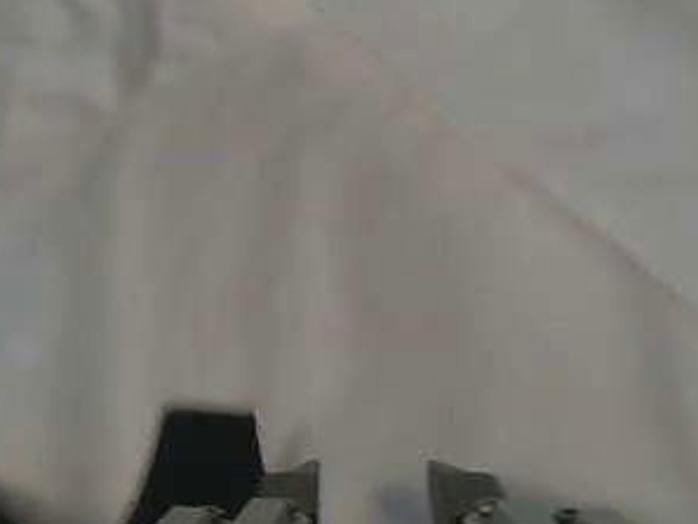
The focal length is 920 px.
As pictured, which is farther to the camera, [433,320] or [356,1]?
[356,1]

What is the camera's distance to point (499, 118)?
0.31 metres

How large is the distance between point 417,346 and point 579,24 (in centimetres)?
11.3

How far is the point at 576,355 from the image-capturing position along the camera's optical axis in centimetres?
25.2

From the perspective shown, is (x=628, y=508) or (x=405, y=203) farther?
(x=405, y=203)

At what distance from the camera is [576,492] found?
22.4cm

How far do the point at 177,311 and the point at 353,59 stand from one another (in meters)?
0.16

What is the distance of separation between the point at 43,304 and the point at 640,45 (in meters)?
0.22

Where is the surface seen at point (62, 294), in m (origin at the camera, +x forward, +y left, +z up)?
(0.337, 0.105, -0.012)

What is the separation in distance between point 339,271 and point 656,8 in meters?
0.13

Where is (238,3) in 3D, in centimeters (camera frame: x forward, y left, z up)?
(52.7, 6.3, 14.7)

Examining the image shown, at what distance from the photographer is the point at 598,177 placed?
0.26 metres

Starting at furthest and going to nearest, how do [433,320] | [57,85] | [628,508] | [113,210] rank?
[57,85] > [113,210] > [433,320] > [628,508]

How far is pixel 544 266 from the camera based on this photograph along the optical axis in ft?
0.92

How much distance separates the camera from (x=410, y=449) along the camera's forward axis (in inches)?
9.86

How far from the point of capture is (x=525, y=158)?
290 mm

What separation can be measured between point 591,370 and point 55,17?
0.44 meters

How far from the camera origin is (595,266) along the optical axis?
27.3cm

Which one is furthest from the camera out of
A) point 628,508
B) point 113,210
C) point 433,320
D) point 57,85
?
point 57,85

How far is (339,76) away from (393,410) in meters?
0.19

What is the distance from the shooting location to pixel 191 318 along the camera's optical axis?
31.3 cm

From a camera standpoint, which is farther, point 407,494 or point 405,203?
point 405,203

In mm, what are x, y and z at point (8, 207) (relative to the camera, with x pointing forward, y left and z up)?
(384, 142, 22)
